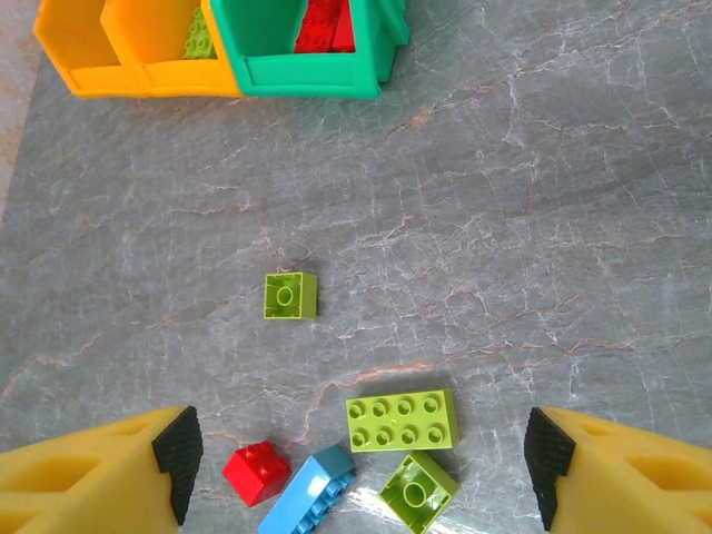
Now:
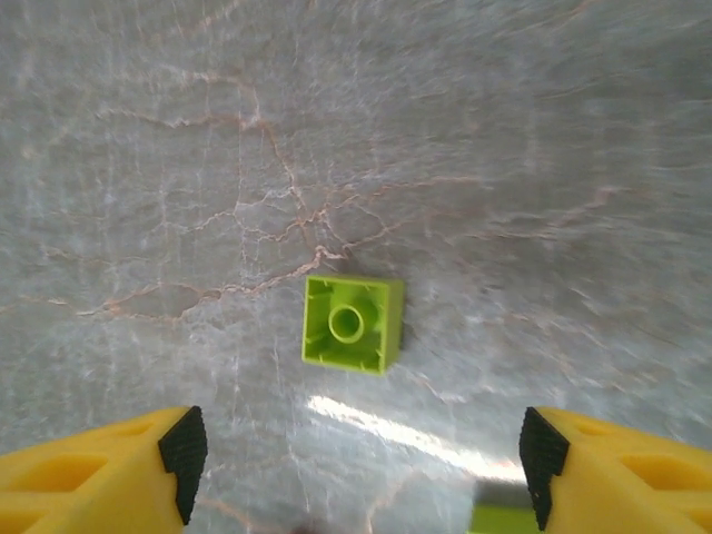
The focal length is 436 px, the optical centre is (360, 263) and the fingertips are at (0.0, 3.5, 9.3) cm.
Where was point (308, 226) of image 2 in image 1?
[273, 256]
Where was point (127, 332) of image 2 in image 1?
[174, 333]
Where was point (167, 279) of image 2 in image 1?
[199, 298]
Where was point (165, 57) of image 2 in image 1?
[203, 180]
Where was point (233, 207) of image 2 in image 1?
[235, 252]
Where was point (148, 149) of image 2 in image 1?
[192, 228]
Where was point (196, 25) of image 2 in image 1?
[219, 162]
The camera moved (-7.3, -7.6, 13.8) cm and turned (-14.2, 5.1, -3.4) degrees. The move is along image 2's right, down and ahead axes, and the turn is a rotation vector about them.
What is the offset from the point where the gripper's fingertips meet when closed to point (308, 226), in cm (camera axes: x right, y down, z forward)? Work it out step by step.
In image 1: (273, 256)
Lens distortion: small
Without the rotation = (273, 256) rotated by (14.2, -5.1, 3.4) degrees = (231, 137)
Parallax in y = 137 − 226 = -89 px
Pixels from centre = 137 − 263 = -126 px
Depth = (focal length × move down − pixels from centre × move ahead) / parallax = (436 × (-7.6) − (-126) × 13.8) / (-89) = (-3313.6 − (-1738.8)) / (-89) = -1574.8 / (-89) = 17.7 cm
Right of the camera = (x − centre x) × depth / focal length = (308 − 360) × 17.7 / 436 = -2.1 cm
Down from the camera = (y − centre y) × depth / focal length = (226 − 263) × 17.7 / 436 = -1.5 cm
Offset = (right, down, depth) − fingertips = (-2.1, -1.5, 17.7) − (0.0, 3.5, 9.3) = (-2.1, -5.0, 8.4) cm
Would the fingertips close on that exact spot? no
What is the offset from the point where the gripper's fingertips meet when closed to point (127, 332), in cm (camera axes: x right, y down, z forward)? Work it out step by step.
In image 1: (174, 333)
Lens distortion: small
Without the rotation = (174, 333) rotated by (14.2, -5.1, 3.4) degrees = (127, 212)
Parallax in y = 212 − 332 = -120 px
Pixels from centre = 212 − 263 = -51 px
Depth = (focal length × move down − pixels from centre × move ahead) / parallax = (436 × (-7.6) − (-51) × 13.8) / (-120) = (-3313.6 − (-703.8)) / (-120) = -2609.8 / (-120) = 21.7 cm
Right of the camera ≈ -11.7 cm
Down from the camera ≈ 3.5 cm
Offset = (right, down, depth) − fingertips = (-11.7, 3.5, 21.7) − (0.0, 3.5, 9.3) = (-11.7, 0.0, 12.4) cm
Would the fingertips close on that exact spot? no
